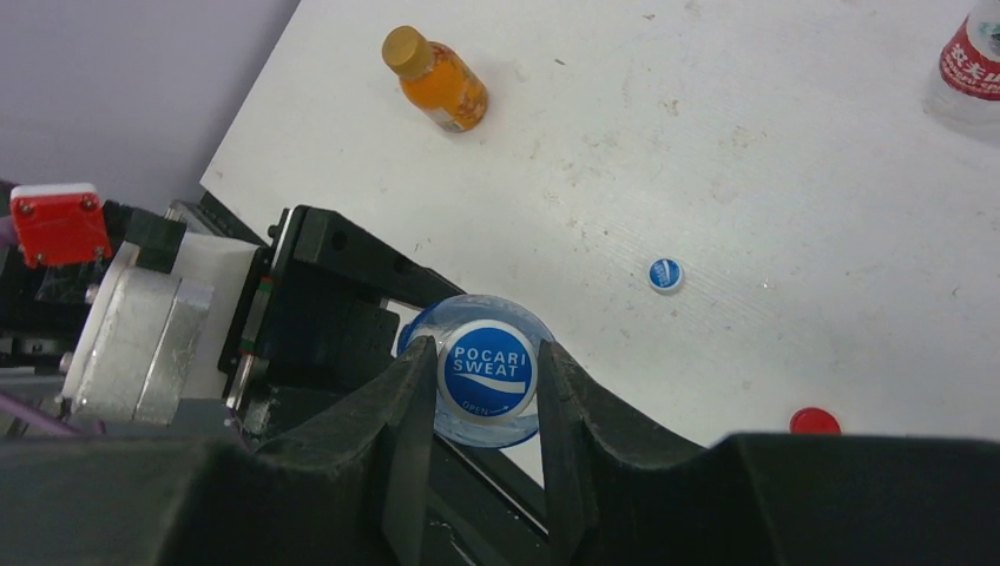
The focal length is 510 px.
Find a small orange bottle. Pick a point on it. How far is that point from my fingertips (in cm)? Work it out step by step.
Where the fingertips would meet: at (485, 345), depth ≈ 14.9 cm
Small orange bottle: at (442, 87), depth ≈ 47.9 cm
Forward = object depth - fingertip depth = 47.9 - 14.9 = 33.0 cm
Right of the fingertips ≈ -4.7 cm
Down from the fingertips ≈ -20.0 cm
Total distance = √(forward² + right² + down²) = √(33.0² + (-4.7)² + (-20.0)²) = 38.9 cm
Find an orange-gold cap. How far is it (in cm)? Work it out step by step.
Position in the image: (407, 56)
Edges: (389, 34), (424, 69)
Size in pixels = √((424 - 389)² + (69 - 34)²) = 49 px
Actual size ≈ 4.4 cm
Depth = focal length × actual size / size in pixels = 510 × 4.4 / 49 = 45.8 cm
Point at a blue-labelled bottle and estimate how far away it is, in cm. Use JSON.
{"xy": [487, 333], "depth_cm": 14.2}
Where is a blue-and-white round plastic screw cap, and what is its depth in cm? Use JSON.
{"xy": [664, 270], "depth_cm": 43.0}
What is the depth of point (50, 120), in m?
0.564
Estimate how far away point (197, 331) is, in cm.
14.9
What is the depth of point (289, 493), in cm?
4.6
